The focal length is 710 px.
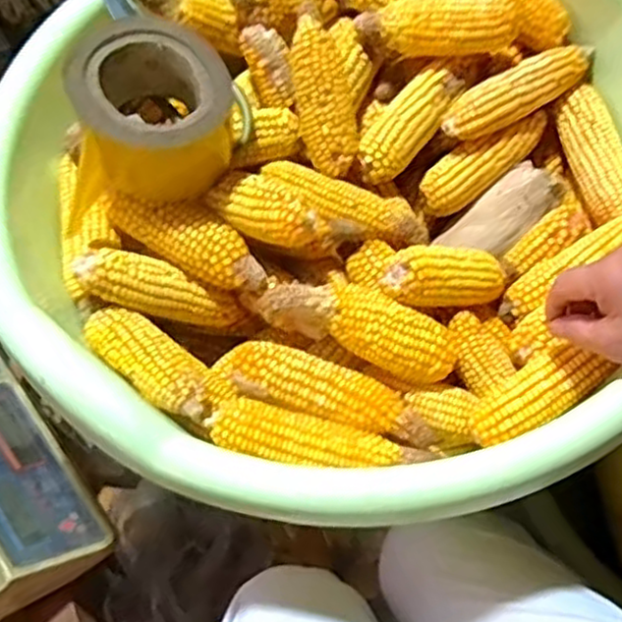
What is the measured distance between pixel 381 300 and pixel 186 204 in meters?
0.17

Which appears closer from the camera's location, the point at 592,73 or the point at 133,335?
the point at 133,335

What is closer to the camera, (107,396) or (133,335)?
(107,396)

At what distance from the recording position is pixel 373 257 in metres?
0.59

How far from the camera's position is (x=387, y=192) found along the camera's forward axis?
2.145ft

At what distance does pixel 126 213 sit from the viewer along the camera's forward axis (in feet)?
1.91

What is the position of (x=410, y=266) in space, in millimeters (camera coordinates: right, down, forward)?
(75, -32, 539)

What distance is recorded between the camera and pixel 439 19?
24.17 inches

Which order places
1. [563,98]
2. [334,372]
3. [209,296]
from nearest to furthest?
1. [334,372]
2. [209,296]
3. [563,98]

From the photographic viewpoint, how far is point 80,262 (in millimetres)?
550

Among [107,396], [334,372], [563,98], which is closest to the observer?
[107,396]

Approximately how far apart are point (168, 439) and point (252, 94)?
377 millimetres

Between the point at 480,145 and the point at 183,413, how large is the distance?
1.157ft

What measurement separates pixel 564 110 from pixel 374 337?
0.30 m

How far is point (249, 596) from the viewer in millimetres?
535

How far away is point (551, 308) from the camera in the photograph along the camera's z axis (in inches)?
18.60

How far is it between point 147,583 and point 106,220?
1.468ft

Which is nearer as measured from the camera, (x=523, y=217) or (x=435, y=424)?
(x=435, y=424)

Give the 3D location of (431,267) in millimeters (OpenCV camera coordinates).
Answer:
(93, -32, 542)

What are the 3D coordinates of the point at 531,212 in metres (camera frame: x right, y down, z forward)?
(0.200, -0.088, 0.645)

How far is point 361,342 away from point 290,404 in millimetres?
71

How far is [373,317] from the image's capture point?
0.53m

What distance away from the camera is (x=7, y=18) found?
0.77 metres
